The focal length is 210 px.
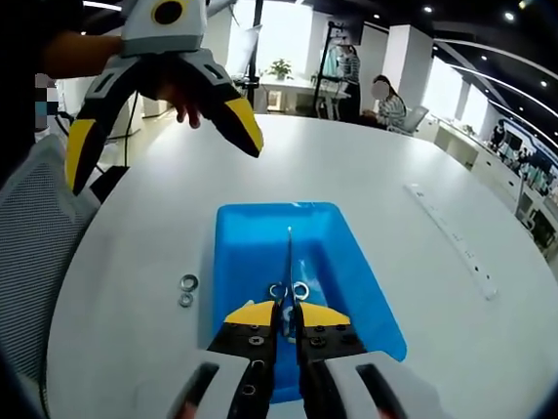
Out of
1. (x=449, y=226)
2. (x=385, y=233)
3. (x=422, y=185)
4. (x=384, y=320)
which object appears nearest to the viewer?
(x=384, y=320)

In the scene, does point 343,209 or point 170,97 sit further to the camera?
point 343,209

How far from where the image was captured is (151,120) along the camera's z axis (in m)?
3.04

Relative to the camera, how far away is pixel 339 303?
17.3 centimetres

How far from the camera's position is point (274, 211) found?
204mm

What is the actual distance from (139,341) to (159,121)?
3.84 meters

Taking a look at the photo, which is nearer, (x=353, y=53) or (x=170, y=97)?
(x=170, y=97)

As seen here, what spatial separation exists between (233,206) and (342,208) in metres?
0.17

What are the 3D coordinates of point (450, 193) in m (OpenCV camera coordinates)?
(0.434, -0.041, 0.391)

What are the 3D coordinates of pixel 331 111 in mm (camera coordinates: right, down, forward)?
(585, -1118, 2120)

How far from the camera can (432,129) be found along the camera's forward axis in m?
2.22

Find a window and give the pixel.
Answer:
(284, 32)

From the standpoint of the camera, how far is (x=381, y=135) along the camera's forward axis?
0.68m

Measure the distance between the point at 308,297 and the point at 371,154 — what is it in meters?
0.44

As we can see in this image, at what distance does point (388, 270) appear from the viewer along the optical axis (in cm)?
21.2

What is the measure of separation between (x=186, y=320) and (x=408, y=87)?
14.970 feet

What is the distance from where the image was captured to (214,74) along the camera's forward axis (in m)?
0.14

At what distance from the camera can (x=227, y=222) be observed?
19.5 centimetres
